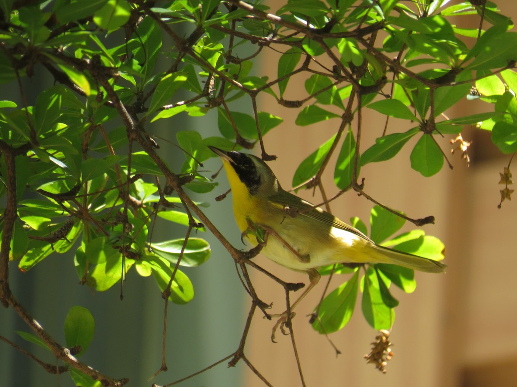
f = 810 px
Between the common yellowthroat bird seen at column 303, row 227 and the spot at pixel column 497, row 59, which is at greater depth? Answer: Looks like the common yellowthroat bird seen at column 303, row 227.
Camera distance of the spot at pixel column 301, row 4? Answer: About 25.7 cm from the camera.
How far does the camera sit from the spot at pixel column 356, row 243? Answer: 35.8 cm from the camera.
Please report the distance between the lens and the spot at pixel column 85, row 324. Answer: It's about 28.5 cm away.
